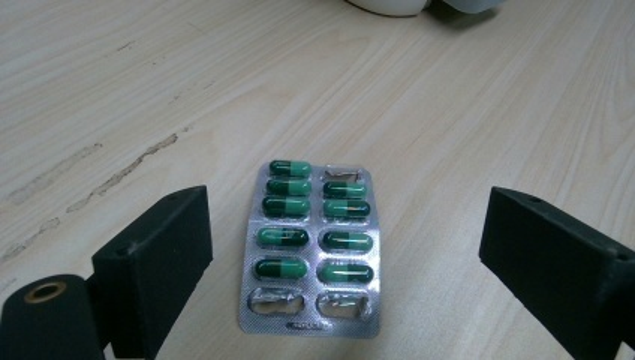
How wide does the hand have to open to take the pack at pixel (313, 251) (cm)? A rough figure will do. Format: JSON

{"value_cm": 6}

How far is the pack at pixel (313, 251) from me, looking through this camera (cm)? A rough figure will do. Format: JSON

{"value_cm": 14}

